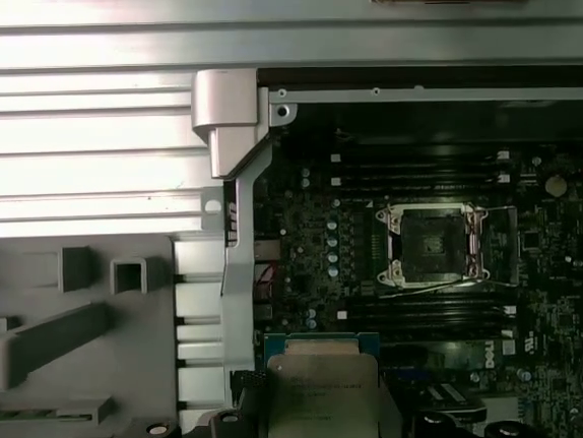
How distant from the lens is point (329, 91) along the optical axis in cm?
21.4

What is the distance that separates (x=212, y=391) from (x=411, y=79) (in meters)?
0.316

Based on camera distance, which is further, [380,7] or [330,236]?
[380,7]

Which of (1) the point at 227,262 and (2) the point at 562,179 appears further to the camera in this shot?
(2) the point at 562,179

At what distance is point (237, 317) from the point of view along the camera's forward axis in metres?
0.208

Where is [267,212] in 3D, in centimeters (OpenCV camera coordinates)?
(-2.1, -0.5, 36.0)

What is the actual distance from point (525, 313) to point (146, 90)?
1.340ft

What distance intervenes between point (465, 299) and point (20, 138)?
1.439 ft

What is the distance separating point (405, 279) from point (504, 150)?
14.2 cm

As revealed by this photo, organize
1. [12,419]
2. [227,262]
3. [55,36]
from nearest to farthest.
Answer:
1. [227,262]
2. [12,419]
3. [55,36]

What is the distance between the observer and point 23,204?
0.381 m

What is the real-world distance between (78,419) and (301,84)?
335mm

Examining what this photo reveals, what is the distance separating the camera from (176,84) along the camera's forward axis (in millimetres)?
387

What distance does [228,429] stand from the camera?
4.06 inches

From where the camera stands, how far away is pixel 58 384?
0.367 meters

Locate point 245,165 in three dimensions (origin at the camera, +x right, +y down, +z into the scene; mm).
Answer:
(-26, -30, 225)

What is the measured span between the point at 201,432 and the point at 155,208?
0.300 metres

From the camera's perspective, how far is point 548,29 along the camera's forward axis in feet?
1.285

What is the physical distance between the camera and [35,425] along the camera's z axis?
36.5 centimetres

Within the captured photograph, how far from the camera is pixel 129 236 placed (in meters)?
0.375

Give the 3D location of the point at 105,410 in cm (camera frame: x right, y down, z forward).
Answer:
(-16.7, 17.1, 35.5)

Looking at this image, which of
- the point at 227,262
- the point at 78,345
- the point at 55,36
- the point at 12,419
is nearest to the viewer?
the point at 227,262
